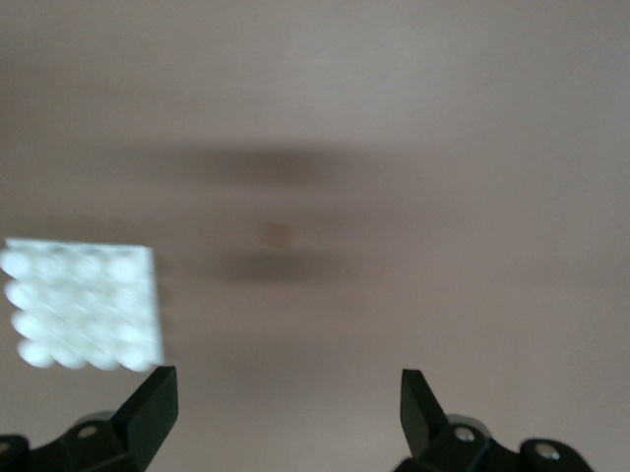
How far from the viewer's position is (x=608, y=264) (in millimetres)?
358

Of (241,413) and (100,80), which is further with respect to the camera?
(241,413)

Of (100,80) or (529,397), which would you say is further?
(529,397)

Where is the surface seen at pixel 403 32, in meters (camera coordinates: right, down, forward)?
(0.068, -0.164, 0.302)

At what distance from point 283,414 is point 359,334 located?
0.419ft

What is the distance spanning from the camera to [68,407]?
41.8cm

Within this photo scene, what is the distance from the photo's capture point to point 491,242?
0.354 m

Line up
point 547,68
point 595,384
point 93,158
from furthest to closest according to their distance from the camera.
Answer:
point 595,384 > point 93,158 > point 547,68

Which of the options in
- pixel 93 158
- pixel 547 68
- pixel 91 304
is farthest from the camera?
pixel 91 304

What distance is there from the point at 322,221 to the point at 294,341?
129mm

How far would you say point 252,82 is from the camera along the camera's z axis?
0.315 m

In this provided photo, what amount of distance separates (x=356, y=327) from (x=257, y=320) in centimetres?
10.0

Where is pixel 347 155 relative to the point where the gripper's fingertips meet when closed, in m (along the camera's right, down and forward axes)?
(0.037, -0.131, 0.168)

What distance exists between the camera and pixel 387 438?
42.3cm

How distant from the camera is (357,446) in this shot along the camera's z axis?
427mm

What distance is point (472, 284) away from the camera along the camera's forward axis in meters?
0.367

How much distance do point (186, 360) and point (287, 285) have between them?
5.43 inches

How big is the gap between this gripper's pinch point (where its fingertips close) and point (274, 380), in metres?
0.257

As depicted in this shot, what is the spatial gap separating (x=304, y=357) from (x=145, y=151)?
25.0 centimetres

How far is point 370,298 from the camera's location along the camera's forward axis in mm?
372

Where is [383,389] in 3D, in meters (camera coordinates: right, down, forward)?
(0.070, 0.162, 0.403)

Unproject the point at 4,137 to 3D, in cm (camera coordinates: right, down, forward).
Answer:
(-27.4, -8.8, 33.1)

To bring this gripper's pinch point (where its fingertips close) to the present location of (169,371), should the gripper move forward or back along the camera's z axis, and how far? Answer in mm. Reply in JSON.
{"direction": "back", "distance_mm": 19}

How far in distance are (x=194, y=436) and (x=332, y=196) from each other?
31.2 centimetres

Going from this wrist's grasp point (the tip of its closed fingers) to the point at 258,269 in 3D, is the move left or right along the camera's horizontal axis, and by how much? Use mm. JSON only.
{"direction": "left", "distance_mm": 46}

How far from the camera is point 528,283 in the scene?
365 millimetres
